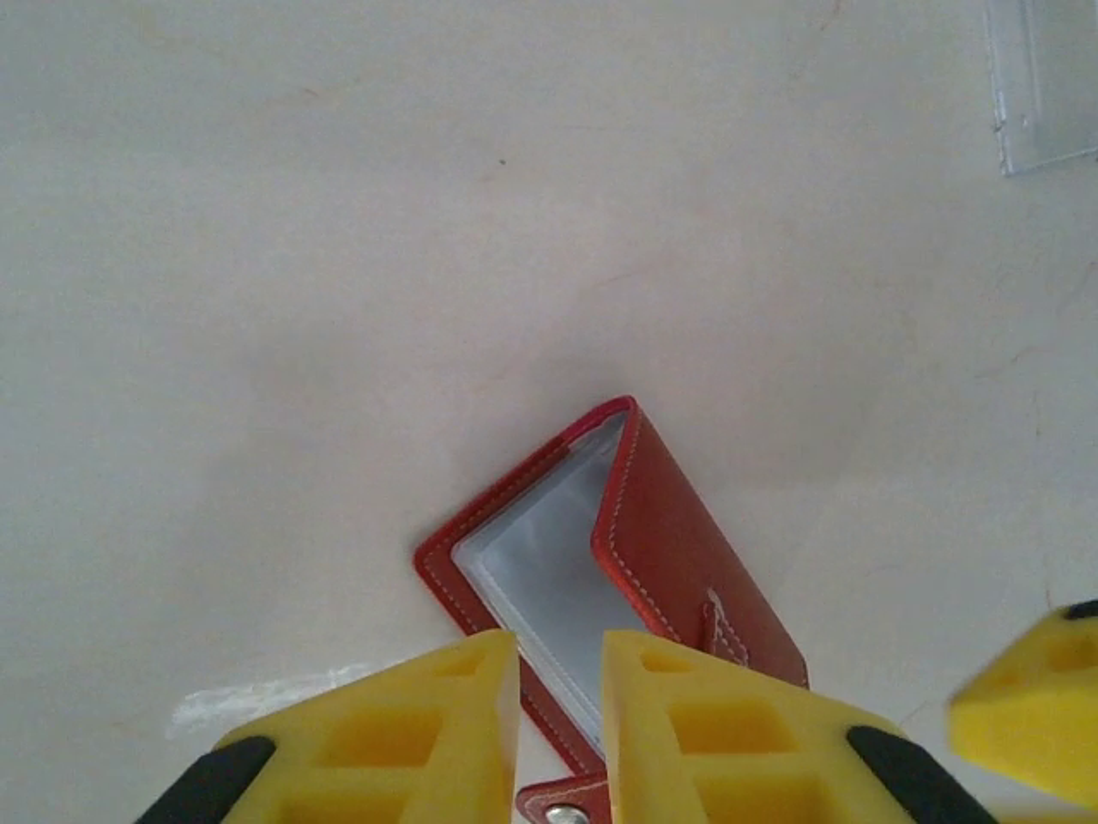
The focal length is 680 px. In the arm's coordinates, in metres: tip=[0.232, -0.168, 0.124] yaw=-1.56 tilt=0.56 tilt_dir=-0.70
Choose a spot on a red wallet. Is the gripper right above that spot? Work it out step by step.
Red wallet: pixel (649, 550)
Spot straight below the gripper: (419, 523)
Gap right in the image ≈ 0.042 m
Gap up in the image ≈ 0.001 m
Image right, in the arm's axes = (cos(yaw), sin(yaw)) = (cos(-1.56), sin(-1.56)) = (0.011, -1.000)
Image up, in the arm's axes = (-sin(yaw), cos(yaw)) = (1.000, 0.011)
Move = gap right · image right + gap up · image up = 0.042 · (0.011, -1.000) + 0.001 · (1.000, 0.011) = (0.001, -0.042) m
New position = tip + move = (0.232, -0.168) + (0.001, -0.042) = (0.233, -0.210) m
Distance to move = √(0.001² + (-0.042)²) = 0.042 m
Lined up (within 0.02 m)? 0.042 ≥ 0.02, so no
